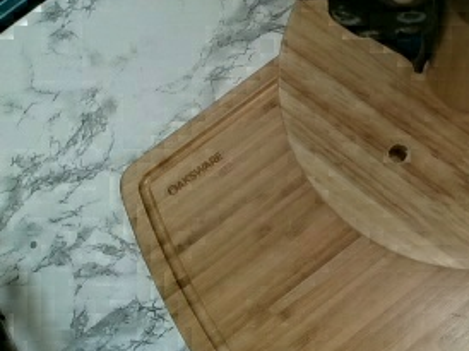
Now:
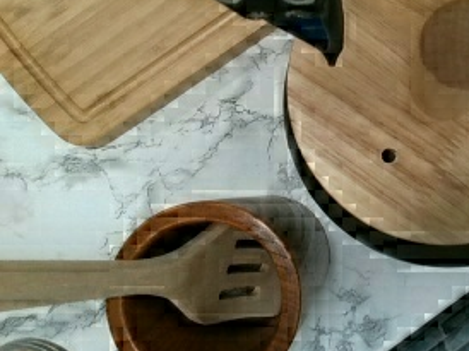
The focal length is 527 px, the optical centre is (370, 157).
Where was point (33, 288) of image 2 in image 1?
out of view
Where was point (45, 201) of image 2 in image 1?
out of view
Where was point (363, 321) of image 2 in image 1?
out of view
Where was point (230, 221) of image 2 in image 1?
out of view
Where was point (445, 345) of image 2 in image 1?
out of view
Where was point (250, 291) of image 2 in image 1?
out of view
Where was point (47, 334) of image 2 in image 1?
out of view
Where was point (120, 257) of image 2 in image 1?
out of view
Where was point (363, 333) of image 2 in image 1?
out of view
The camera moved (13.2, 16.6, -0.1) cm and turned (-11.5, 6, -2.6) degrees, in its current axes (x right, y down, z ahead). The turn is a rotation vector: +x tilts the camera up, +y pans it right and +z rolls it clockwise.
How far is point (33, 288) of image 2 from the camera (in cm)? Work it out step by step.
In image 1: out of view, so can't triangulate
Depth: about 18.9 cm
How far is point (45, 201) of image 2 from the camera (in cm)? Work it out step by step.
In image 1: out of view, so can't triangulate
Depth: about 39.4 cm
